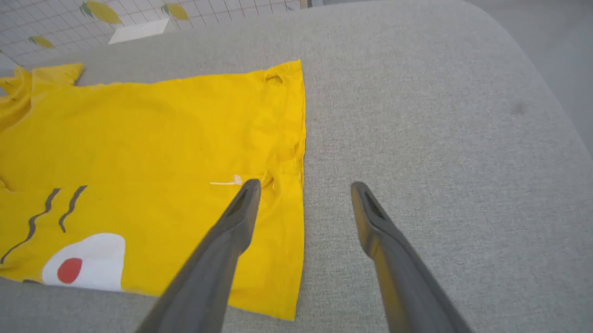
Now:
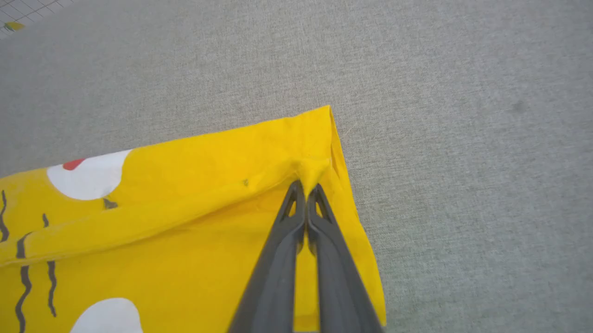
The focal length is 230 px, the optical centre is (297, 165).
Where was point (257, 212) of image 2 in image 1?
[239, 269]
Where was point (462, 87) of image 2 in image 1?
[410, 183]
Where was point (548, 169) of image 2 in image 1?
[470, 258]
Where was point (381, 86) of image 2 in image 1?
[349, 175]
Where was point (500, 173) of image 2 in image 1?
[432, 257]
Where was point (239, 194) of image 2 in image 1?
hidden
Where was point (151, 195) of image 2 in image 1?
[155, 243]
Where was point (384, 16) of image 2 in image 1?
[359, 117]
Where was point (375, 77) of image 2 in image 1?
[346, 166]
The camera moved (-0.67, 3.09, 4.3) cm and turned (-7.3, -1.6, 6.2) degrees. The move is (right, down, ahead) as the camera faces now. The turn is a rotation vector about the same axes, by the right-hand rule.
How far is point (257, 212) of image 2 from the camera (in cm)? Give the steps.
Match in image 1: (239, 269)
Lens distortion: small
Without the rotation = (239, 269) rotated by (7.3, 1.6, -6.2) degrees = (258, 240)
Disparity in y = 240 - 212 = 28 px
Pixels from centre = 240 - 165 = 75 px
Depth = (focal length × move down - pixels from centre × move ahead) / disparity = (230 × 3.09 - 75 × 4.3) / 28 = (710.7 - 322.5) / 28 = 388.2 / 28 = 13.9 cm
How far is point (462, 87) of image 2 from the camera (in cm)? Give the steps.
Match in image 1: (410, 183)
Lens distortion: small
Without the rotation = (410, 183) rotated by (7.3, 1.6, -6.2) degrees = (418, 141)
Disparity in y = 141 - 87 = 54 px
Pixels from centre = 141 - 165 = -24 px
Depth = (focal length × move down - pixels from centre × move ahead) / disparity = (230 × 3.09 - (-24) × 4.3) / 54 = (710.7 - (-103.2)) / 54 = 813.9 / 54 = 15.1 cm
